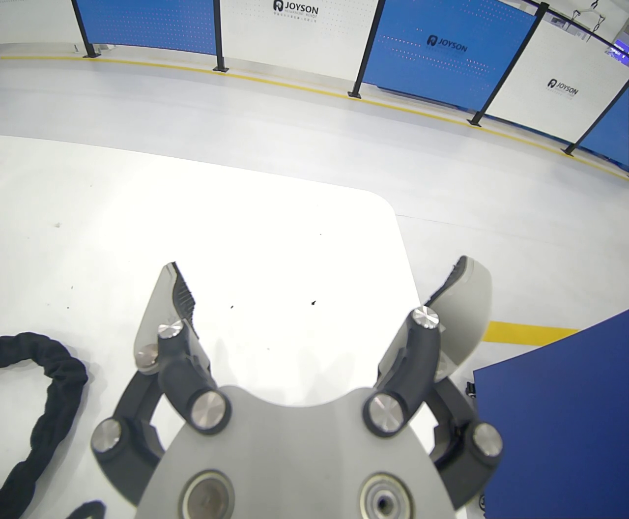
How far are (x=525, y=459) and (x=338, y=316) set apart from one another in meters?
0.744

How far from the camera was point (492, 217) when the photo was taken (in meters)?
1.539

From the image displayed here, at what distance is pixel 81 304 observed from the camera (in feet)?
0.773

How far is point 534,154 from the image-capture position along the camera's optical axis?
2.368 m

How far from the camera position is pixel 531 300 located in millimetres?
1178

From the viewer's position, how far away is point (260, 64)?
232.8cm

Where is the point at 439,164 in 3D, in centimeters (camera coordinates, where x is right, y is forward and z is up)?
(111.9, 184.1, 71.6)

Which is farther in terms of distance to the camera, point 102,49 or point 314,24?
point 102,49

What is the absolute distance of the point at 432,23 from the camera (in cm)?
192.9

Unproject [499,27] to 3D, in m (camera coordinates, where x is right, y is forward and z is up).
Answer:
(1.843, 1.873, 2.079)

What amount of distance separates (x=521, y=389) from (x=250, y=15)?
310.4 centimetres

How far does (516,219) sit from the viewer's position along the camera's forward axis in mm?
1569

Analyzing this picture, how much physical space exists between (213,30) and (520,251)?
3134 mm

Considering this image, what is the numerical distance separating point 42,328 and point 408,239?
1.387 meters

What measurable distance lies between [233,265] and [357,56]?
9.202 feet

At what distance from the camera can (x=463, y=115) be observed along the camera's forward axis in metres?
2.620

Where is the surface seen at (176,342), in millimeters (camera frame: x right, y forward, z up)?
(-41, 78, -30)

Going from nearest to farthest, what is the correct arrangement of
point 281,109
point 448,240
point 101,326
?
1. point 101,326
2. point 448,240
3. point 281,109

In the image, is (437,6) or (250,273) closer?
(250,273)

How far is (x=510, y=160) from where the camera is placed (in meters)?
2.145

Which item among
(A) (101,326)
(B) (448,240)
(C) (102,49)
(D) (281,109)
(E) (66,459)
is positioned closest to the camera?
(E) (66,459)

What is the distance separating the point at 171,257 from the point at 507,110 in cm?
365.5
